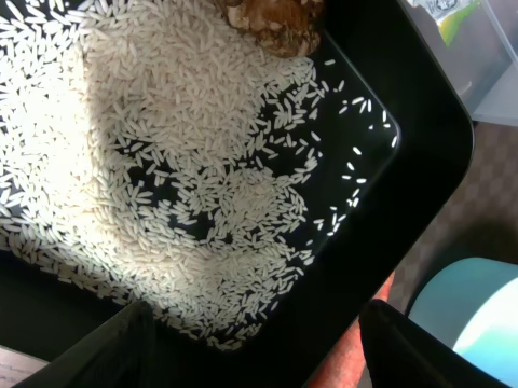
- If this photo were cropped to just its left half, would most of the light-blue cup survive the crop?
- No
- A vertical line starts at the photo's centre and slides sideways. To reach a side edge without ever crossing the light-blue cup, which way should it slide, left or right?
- Left
